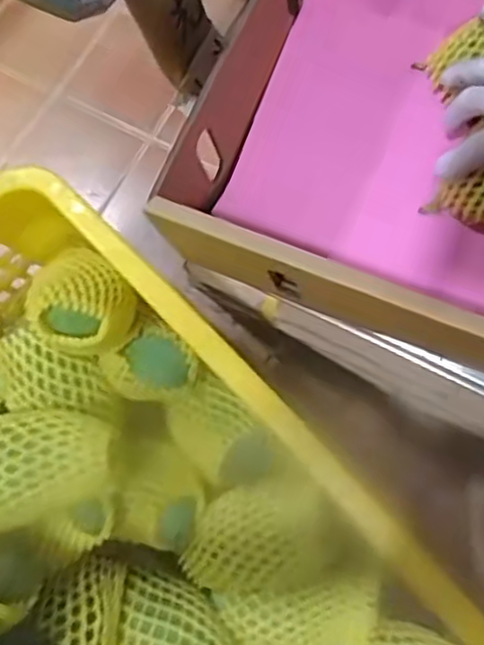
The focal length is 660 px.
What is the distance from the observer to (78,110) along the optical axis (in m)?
0.89

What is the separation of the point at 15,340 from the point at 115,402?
3.46 inches

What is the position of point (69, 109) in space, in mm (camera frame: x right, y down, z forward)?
(-232, -292, 891)

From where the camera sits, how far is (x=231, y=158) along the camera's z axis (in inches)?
18.77

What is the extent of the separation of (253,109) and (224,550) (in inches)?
12.64

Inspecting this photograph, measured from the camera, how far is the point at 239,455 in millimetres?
545

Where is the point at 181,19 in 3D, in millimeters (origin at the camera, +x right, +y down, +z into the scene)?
(-47, -233, 481)

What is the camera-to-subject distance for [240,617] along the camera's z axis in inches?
22.05

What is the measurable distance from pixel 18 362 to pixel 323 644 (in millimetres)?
310

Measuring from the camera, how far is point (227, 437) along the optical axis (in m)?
0.55

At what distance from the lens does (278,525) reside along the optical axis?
1.703 ft

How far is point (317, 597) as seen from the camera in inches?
21.52

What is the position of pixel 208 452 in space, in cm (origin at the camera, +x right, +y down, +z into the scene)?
(-2.2, 9.4, 54.6)

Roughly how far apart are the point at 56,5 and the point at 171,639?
0.44 metres

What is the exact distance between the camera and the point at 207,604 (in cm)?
56.5

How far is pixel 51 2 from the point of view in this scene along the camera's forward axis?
30.8 cm
